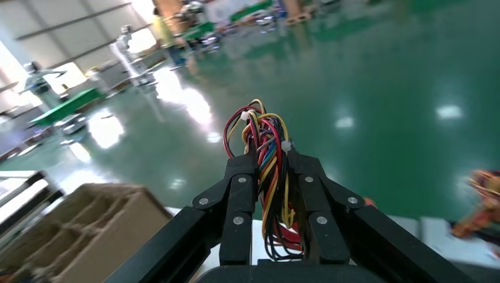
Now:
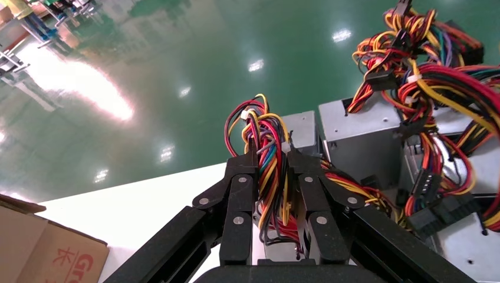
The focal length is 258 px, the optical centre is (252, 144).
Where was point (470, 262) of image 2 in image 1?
out of view
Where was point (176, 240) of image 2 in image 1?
on the gripper
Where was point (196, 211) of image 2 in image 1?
on the gripper
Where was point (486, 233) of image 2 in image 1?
out of view
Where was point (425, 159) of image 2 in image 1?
out of view
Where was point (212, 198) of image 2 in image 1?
on the gripper
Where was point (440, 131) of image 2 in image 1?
out of view
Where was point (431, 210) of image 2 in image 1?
out of view
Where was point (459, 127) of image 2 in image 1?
out of view
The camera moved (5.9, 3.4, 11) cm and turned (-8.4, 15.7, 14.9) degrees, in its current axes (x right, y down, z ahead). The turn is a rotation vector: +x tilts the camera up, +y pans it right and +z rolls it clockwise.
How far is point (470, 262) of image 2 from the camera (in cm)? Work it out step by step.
Match in image 1: out of view, so can't triangulate
Depth by eye ≈ 18.9 cm
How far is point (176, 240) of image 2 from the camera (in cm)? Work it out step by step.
Match in image 1: it moves with the camera, so can't triangulate
Depth by eye ≈ 8.1 cm
